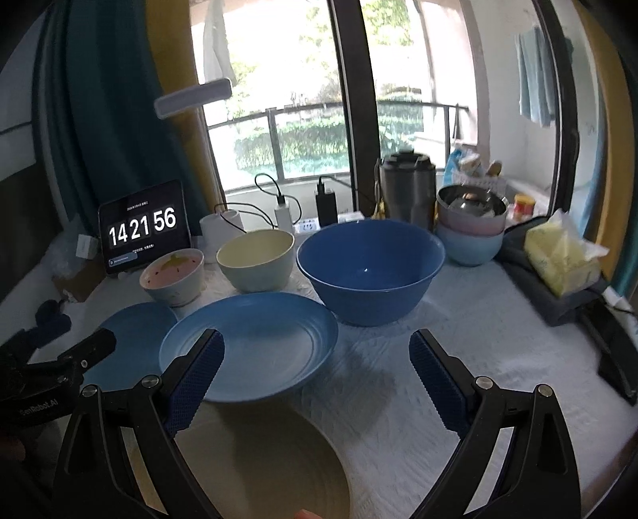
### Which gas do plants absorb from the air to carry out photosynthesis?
Plants absorb carbon dioxide for photosynthesis.

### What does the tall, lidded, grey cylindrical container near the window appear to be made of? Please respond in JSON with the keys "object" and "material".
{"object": "tall lidded grey container", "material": "metal"}

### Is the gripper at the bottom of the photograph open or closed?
It is open.

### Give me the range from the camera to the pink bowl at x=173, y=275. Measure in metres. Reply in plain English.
The distance from the camera to the pink bowl at x=173, y=275 comes out to 0.394 m.

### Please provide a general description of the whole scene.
A pale work surface holds several bowls and plates, together with a digital display and a metal jug. Behind it are a window with greenery and a railing outside, and dark curtains. The two dark jaws of a gripper extend into the view from the bottom.

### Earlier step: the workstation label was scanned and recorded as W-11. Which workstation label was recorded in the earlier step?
W-11

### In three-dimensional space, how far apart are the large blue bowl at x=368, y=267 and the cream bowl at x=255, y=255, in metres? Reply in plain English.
The distance separating the large blue bowl at x=368, y=267 and the cream bowl at x=255, y=255 is roughly 0.187 m.

